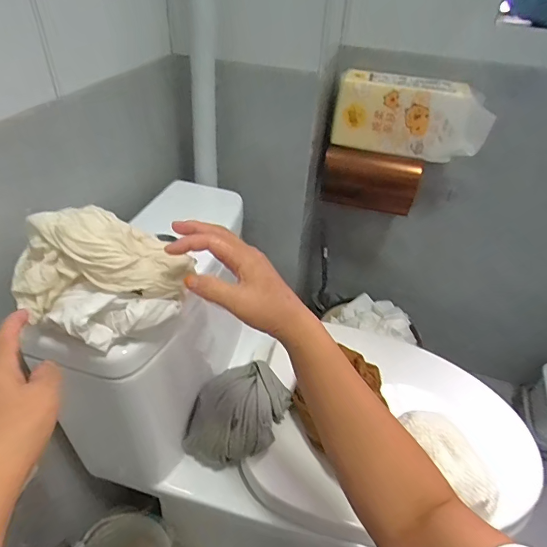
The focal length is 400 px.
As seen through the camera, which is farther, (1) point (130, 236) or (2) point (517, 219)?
(2) point (517, 219)

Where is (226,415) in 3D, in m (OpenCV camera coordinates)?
(-0.068, 0.205, 0.574)

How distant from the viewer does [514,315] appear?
1192 mm

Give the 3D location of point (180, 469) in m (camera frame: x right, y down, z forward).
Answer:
(-0.145, 0.305, 0.618)

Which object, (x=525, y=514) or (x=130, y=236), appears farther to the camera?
(x=525, y=514)

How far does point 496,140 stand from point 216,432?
857 millimetres

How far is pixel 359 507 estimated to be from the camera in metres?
0.353

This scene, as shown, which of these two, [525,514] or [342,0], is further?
[342,0]

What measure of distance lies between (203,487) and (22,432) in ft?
1.357

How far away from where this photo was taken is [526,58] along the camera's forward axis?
85.9cm

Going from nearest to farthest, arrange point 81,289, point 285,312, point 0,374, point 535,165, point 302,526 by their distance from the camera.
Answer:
1. point 0,374
2. point 285,312
3. point 81,289
4. point 302,526
5. point 535,165

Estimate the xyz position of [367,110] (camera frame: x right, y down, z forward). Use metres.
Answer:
(0.188, -0.328, 0.799)

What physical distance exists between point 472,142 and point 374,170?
0.638ft

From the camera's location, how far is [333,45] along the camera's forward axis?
81.2cm

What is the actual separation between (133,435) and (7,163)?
0.357m

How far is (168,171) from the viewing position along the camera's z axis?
742mm

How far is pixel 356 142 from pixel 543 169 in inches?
15.30

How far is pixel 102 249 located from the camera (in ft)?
1.228

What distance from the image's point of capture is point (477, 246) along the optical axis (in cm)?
105.1

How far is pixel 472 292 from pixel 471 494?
817 millimetres

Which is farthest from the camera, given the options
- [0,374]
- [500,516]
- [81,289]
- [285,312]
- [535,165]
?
[535,165]

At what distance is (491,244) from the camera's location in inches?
39.51

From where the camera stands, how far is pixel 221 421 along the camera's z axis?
22.67 inches
